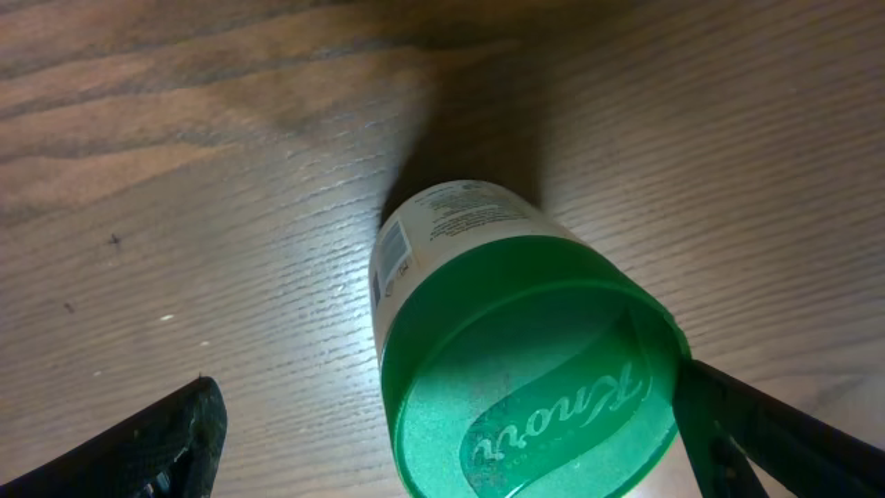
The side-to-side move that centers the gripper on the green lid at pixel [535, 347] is 1.9cm to the right.
